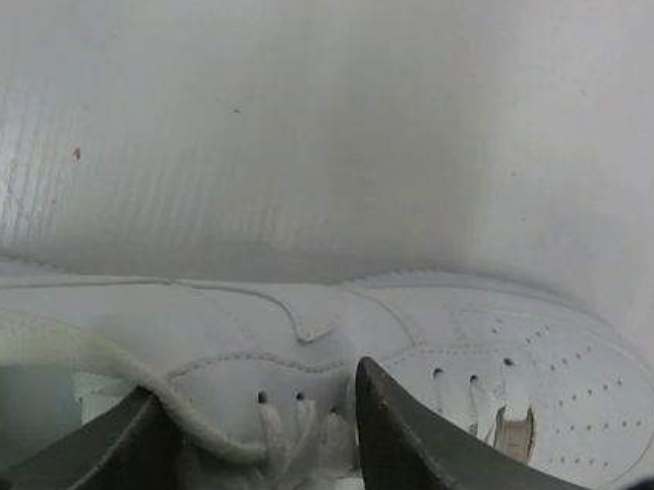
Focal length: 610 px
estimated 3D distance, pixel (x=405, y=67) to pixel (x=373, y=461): 176mm
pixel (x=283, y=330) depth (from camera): 154mm
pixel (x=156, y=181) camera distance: 209mm
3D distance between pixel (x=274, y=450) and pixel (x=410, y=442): 45mm
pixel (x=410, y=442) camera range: 91mm
